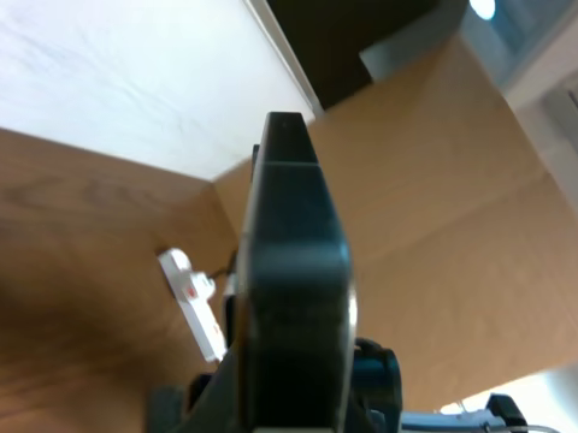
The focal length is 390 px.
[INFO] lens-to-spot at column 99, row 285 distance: 531 mm
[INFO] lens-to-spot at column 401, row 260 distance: 1001 mm
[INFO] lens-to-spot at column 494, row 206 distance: 938 mm
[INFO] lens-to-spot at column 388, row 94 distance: 1006 mm
